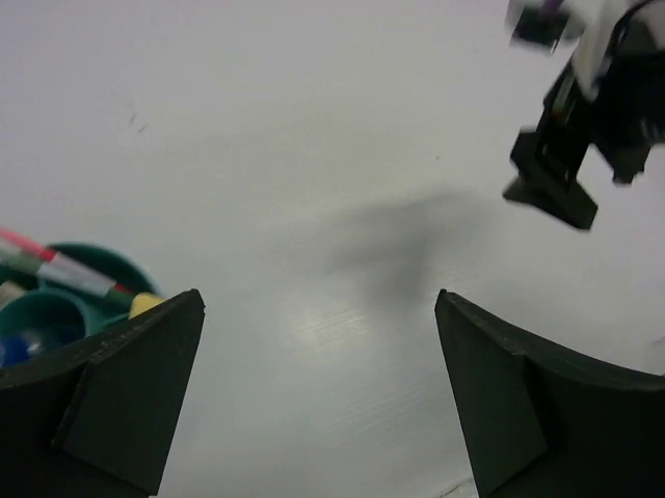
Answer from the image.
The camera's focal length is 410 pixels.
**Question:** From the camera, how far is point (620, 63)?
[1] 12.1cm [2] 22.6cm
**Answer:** 2

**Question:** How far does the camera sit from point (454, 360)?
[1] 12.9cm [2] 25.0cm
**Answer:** 1

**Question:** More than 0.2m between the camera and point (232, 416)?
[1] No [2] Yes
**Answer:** 2

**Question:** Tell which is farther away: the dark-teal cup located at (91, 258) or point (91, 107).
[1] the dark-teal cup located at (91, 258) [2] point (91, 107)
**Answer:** 2

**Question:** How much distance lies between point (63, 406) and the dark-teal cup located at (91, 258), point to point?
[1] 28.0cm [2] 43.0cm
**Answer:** 1

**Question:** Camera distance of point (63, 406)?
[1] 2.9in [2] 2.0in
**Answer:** 1

